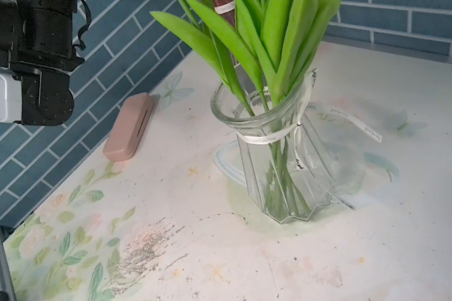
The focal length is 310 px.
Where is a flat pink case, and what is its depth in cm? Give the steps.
Position in the image: (128, 126)
Edge pixels: (114, 161), (145, 93)
Size in pixels = √((145 - 114)² + (161 - 93)²) = 75 px
Real size ≈ 16.2 cm
Distance = focal length · real size / size in pixels = 310 · 16.2 / 75 = 67.0 cm
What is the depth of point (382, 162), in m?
0.406
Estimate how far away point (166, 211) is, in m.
0.525
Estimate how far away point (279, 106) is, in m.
0.280
